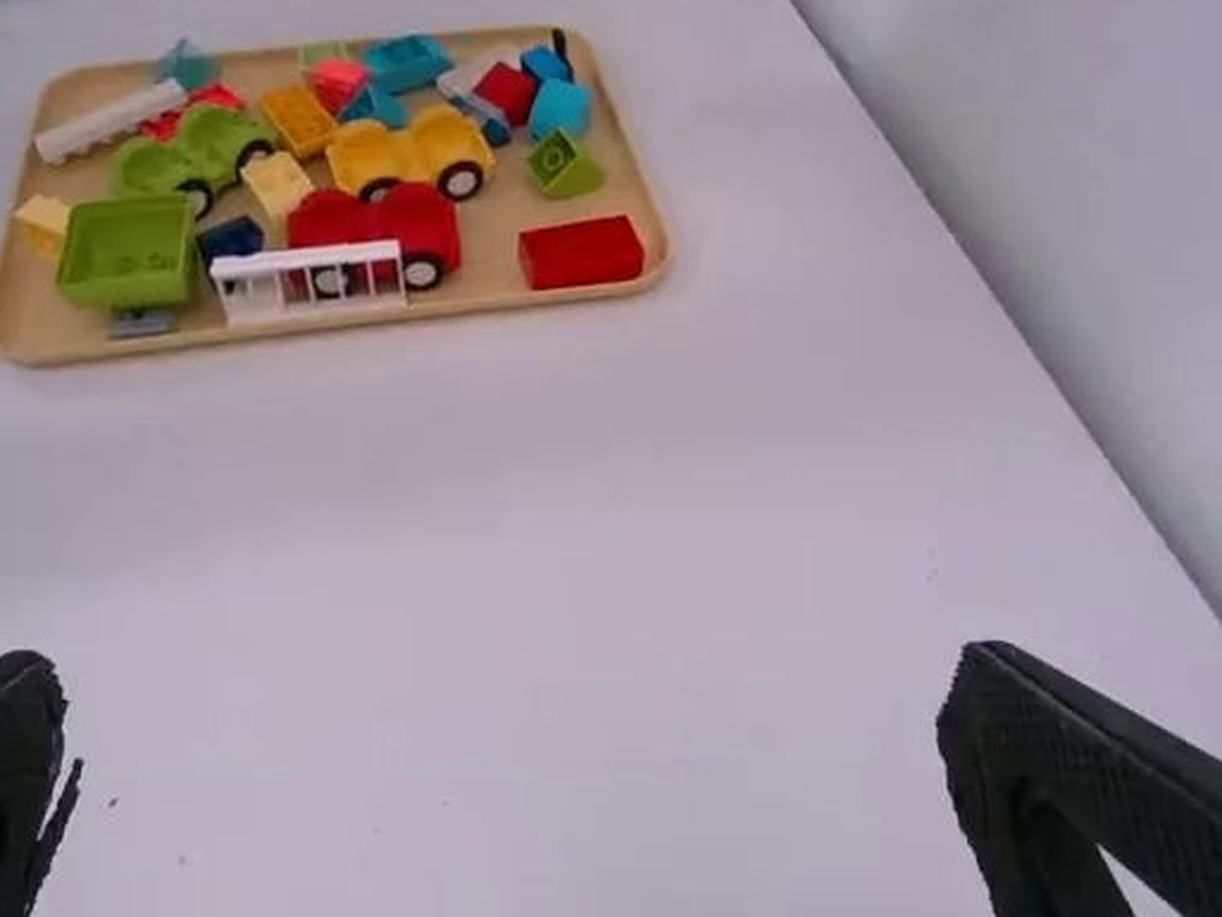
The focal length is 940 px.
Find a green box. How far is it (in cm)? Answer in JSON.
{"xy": [127, 253], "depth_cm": 50.4}
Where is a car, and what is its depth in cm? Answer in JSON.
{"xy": [413, 215], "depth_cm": 52.2}
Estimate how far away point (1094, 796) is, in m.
0.072
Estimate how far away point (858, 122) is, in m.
0.636
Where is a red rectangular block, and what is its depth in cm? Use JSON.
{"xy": [599, 251], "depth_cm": 51.5}
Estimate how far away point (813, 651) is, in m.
0.395
